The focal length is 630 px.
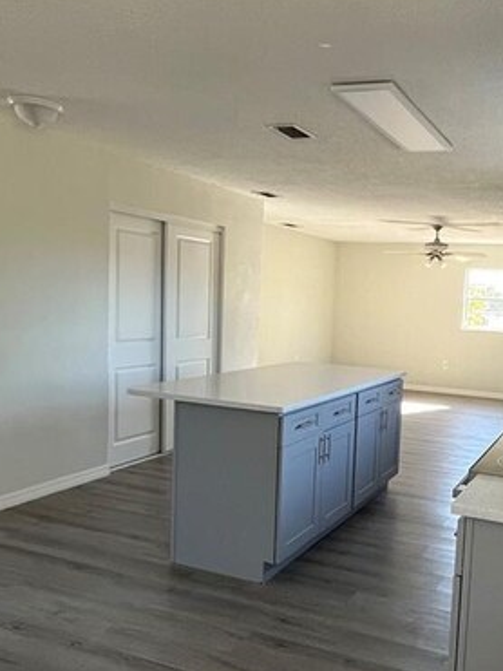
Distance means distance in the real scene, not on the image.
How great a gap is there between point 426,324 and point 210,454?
22.9 feet

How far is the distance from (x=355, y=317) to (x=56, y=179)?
6.49 m

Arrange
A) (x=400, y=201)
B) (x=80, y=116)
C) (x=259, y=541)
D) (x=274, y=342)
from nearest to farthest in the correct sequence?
(x=259, y=541)
(x=80, y=116)
(x=400, y=201)
(x=274, y=342)

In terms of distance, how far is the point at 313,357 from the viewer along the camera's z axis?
33.2 feet

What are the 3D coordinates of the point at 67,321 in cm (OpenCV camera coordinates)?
(-120, -9, 472)

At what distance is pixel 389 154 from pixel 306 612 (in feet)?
9.10

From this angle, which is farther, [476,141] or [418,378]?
[418,378]

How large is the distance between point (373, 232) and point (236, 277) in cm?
290

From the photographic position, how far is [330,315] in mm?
10450

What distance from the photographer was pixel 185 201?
5.62 metres

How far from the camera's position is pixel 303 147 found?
13.4 ft

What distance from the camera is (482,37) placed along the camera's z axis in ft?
7.29

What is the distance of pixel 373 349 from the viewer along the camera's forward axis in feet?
33.2

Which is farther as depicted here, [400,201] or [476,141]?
[400,201]

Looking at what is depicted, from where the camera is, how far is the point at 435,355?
31.1ft

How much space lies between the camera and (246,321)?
6658mm

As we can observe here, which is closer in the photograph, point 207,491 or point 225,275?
point 207,491

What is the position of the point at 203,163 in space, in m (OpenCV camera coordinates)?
(-0.30, -1.29, 5.01)

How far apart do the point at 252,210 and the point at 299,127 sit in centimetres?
289

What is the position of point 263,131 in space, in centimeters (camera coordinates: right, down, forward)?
(11, -119, 380)

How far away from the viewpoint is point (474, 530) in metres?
1.58

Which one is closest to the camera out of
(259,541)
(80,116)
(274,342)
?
(259,541)

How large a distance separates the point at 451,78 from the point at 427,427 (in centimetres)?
481
